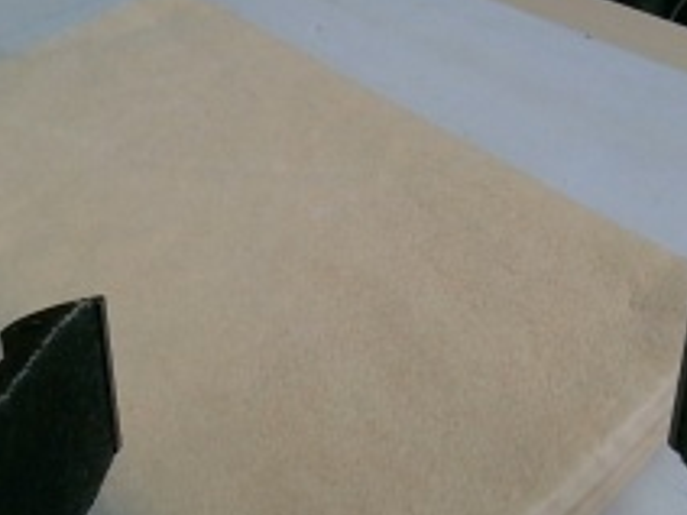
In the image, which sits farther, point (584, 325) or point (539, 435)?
point (584, 325)

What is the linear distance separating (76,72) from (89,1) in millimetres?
146

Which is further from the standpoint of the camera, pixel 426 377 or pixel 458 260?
pixel 458 260

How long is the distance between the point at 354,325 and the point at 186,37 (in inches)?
8.42

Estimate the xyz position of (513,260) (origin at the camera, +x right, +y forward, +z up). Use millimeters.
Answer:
(55, 232, -1)

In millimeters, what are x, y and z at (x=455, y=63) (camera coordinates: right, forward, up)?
(58, 376, 100)

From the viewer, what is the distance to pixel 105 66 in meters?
0.348

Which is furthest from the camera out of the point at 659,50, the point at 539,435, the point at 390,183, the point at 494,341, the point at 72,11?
the point at 72,11

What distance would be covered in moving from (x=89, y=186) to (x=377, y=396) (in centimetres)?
15.1

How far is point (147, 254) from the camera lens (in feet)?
0.803

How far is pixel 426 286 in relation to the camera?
8.92 inches

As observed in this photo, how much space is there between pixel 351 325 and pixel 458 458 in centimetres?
5.5

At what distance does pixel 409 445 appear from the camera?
183mm

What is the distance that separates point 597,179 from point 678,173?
3.4 cm

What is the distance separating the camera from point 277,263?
0.238m

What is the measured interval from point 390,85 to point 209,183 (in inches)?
5.17

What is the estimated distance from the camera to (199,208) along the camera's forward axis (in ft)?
0.860

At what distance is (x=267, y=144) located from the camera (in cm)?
28.9

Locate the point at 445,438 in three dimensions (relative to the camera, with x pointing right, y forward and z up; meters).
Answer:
(0.027, 0.185, -0.048)

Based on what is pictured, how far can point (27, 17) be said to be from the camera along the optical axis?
17.82 inches

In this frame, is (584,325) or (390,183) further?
(390,183)

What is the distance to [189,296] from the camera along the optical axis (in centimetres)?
22.8

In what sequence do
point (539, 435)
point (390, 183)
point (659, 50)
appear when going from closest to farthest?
point (539, 435) → point (390, 183) → point (659, 50)
